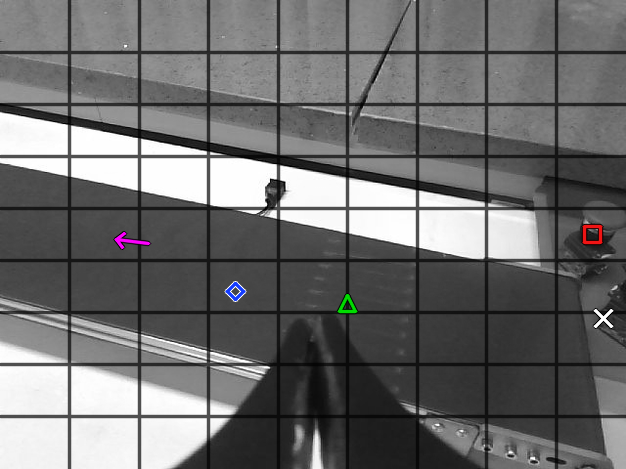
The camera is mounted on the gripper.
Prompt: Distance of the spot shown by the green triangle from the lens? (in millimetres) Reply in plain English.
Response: Looks like 379 mm.

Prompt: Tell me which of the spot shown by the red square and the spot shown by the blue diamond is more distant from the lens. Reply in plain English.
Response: the spot shown by the red square

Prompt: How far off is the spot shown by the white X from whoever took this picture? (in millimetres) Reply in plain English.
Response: Depth: 440 mm.

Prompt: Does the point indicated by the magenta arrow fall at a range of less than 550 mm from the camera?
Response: Yes

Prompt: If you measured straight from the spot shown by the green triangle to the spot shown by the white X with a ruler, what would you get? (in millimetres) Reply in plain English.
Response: Straight line: 245 mm.

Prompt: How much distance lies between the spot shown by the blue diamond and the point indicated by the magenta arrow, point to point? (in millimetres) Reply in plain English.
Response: 127 mm or so.

